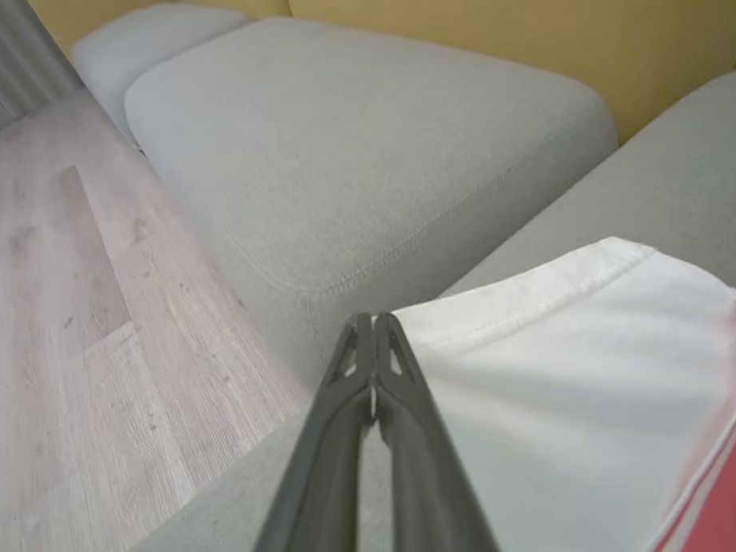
Tell me how far into the scene the surface at (522, 254) sits, measured from the camera. Use cm.
=> Depth: 35.1 cm.
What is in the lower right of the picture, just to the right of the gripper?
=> White and red fabric
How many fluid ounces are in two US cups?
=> 16 fluid ounces
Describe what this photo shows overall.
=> A dark gripper points toward a grey cushioned seat with a yellow back behind it. A piece of white and red fabric lies on the seat at the right. Light wood-look flooring runs along the left side.
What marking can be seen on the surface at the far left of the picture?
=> It has a pale wood-grain pattern with seams between planks.
